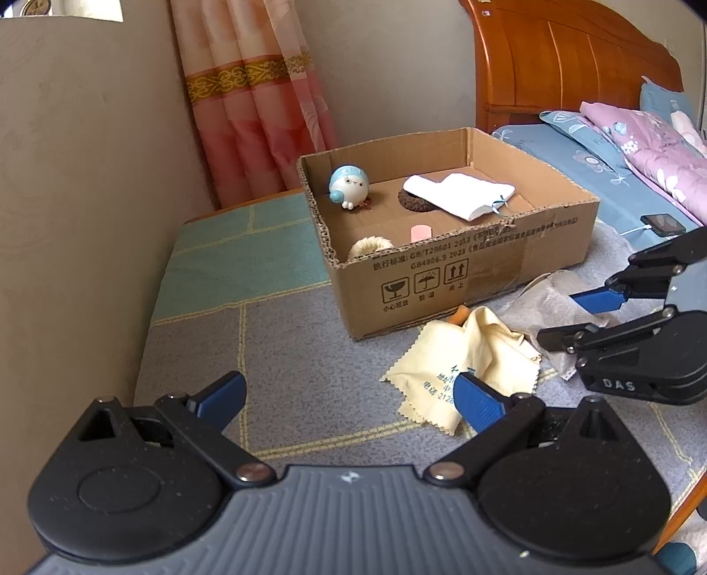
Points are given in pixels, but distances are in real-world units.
Give an estimate of the distance between the spot at (246, 95) and the spot at (225, 332). 590 millimetres
Give an estimate of the distance between the spot at (630, 320) and the spot at (284, 245). 373 millimetres
Give an estimate of the distance between the spot at (335, 427) and the spot at (399, 235). 191 millimetres
If I'm looking through this camera, how far away is the spot at (630, 320)? 222 millimetres
Tell me which of the spot at (284, 245) and the spot at (613, 193) is more distant from the lens. The spot at (613, 193)
From the camera, how far is the spot at (246, 95)? 606 millimetres
the depth at the spot at (225, 332)? 280 millimetres
